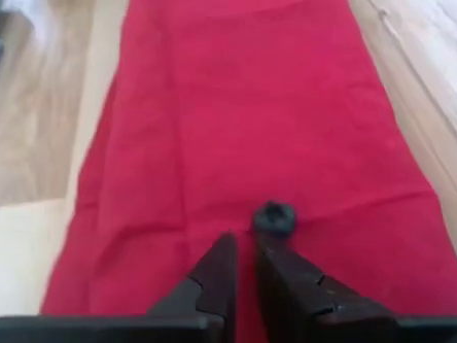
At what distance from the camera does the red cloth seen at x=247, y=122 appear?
14.4 centimeters

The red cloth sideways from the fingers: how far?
right 0.4 centimeters

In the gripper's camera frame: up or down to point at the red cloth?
up

